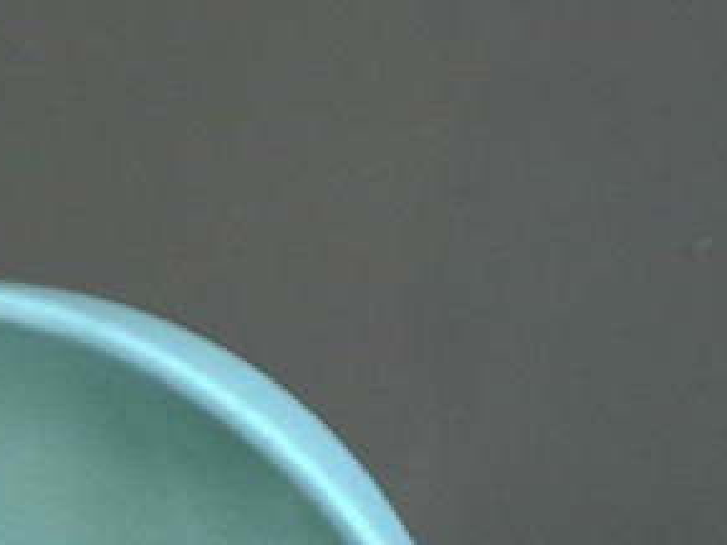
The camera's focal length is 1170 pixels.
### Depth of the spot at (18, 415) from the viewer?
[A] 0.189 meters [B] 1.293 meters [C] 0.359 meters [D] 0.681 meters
[A]

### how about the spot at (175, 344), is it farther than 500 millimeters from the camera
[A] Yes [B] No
[B]

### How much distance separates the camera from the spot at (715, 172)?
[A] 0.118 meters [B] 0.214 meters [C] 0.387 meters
[B]

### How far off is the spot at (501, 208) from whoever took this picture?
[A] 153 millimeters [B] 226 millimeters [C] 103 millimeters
[B]

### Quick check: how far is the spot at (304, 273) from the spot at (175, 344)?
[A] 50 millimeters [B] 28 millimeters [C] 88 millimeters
[A]

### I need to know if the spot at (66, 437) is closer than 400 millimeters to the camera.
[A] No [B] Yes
[B]

